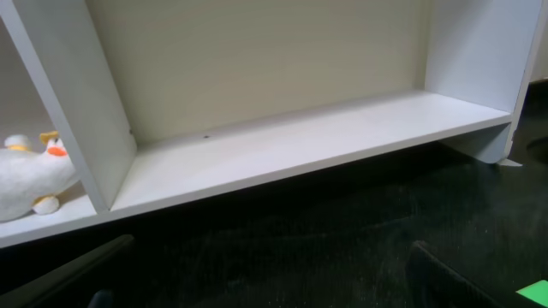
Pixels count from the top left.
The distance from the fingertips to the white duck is 12.6 inches.
